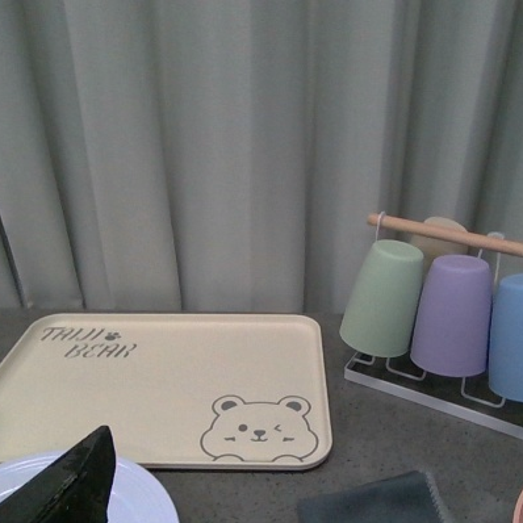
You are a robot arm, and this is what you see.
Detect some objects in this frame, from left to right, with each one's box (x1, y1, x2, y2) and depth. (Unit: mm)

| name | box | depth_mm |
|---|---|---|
| green cup | [340, 239, 423, 357] | 540 |
| purple cup | [410, 255, 493, 377] | 499 |

